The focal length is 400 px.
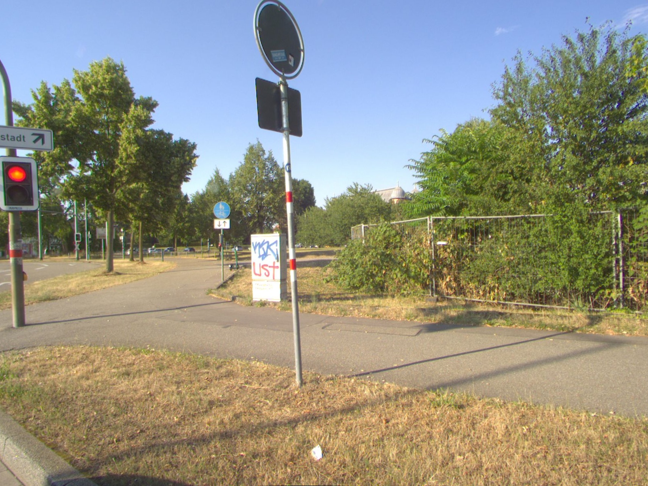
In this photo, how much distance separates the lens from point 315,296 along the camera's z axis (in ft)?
34.4

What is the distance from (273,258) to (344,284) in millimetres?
4135

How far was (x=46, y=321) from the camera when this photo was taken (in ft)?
25.6

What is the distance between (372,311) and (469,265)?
3.31m

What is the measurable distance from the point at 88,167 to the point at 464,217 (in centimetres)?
1908

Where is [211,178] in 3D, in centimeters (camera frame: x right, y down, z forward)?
(-1193, -657, 4168)

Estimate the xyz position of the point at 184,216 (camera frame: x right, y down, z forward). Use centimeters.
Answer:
(-1812, -322, 5056)

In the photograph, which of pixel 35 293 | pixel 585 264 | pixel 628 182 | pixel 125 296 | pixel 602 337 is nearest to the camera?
pixel 602 337

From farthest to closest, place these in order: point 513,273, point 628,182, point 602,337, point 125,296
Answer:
point 125,296 > point 513,273 > point 628,182 > point 602,337

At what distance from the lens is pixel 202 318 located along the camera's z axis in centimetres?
764

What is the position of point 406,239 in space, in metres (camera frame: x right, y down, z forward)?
(2.15, -0.08, 10.56)

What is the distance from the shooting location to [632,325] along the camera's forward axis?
19.4 ft

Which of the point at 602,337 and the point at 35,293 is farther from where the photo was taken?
the point at 35,293

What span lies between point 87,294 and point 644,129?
13.9 metres

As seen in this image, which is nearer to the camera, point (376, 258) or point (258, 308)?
point (258, 308)

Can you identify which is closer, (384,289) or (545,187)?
(545,187)

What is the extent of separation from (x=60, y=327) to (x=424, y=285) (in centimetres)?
783

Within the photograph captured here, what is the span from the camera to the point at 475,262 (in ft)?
31.9

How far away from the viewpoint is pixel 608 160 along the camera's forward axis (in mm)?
7809

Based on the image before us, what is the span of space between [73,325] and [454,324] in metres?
6.93

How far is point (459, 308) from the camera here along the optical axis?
7.74 m

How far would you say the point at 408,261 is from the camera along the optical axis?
32.5ft

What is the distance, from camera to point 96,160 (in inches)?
688
